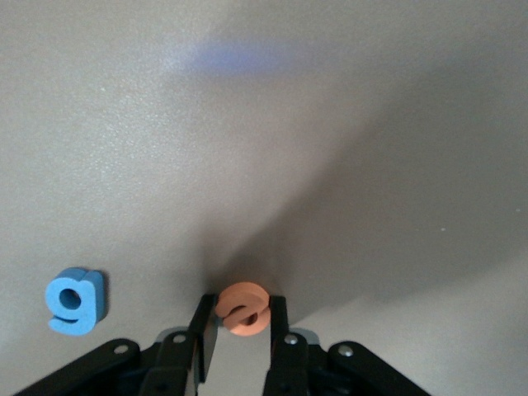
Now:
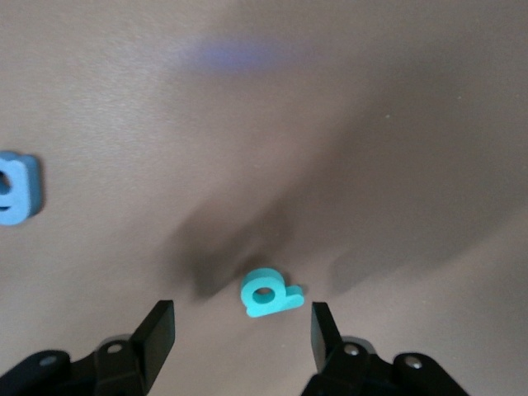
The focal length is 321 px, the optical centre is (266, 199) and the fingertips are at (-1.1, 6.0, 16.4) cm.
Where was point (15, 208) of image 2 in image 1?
[83, 320]
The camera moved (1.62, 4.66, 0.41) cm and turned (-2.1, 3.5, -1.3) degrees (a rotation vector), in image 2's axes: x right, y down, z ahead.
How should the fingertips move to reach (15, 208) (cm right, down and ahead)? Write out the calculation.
Match in image 1: (83, 320)
Lens distortion: small
Without the rotation = (83, 320) rotated by (2.1, -3.5, 1.3) degrees = (56, 307)
Disparity in y = 307 - 208 = 99 px
Pixels from centre = 307 - 199 = 108 px
Depth = (focal length × move down - pixels from centre × move ahead) / disparity = (321 × 4.66 - 108 × 0.41) / 99 = (1495.86 - 44.28) / 99 = 1451.58 / 99 = 14.7 cm
Right of the camera ≈ -11.7 cm
Down from the camera ≈ 0.4 cm
Offset = (right, down, depth) - fingertips = (-11.7, 0.4, 14.7) - (-1.1, 6.0, 16.4) = (-10.6, -5.6, -1.7) cm
Between the fingers? no
